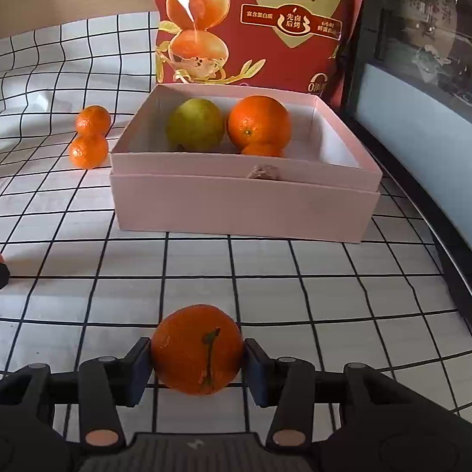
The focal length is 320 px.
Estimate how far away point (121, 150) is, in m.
0.217
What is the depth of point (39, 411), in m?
0.063
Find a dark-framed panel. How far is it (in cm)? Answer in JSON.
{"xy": [447, 175], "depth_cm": 19.7}
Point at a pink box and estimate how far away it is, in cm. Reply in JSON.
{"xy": [235, 205], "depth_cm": 22.0}
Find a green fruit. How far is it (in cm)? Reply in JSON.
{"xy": [194, 124], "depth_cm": 29.2}
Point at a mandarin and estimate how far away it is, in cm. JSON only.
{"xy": [197, 345], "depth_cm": 11.5}
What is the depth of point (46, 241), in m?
0.239
